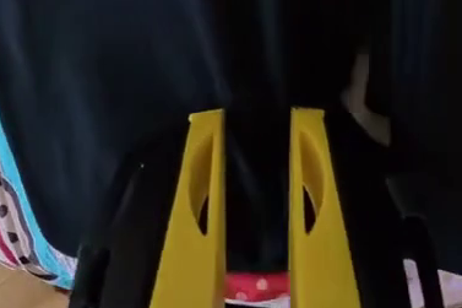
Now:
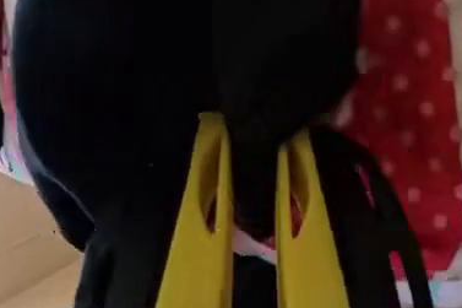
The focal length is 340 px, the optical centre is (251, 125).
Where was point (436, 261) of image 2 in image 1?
hidden
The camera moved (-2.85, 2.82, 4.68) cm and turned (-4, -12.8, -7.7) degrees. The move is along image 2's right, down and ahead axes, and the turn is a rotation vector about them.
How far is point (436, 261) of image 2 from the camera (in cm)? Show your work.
Same point in image 1: hidden, so can't triangulate
Depth by eye ≈ 17.9 cm
